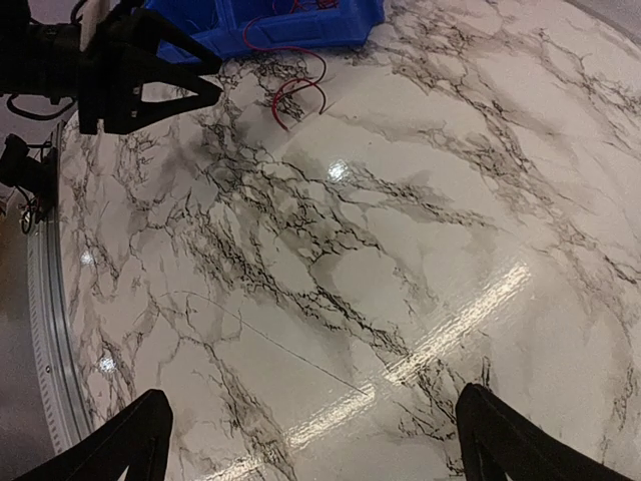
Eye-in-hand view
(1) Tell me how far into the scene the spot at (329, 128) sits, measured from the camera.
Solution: About 29.7 centimeters
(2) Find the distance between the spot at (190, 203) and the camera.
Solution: About 33.5 centimeters
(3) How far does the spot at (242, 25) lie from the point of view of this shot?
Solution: About 32.7 centimeters
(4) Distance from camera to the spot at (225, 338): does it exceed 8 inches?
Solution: Yes
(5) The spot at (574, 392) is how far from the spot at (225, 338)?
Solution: About 25.5 centimeters
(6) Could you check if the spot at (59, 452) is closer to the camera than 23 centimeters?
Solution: No
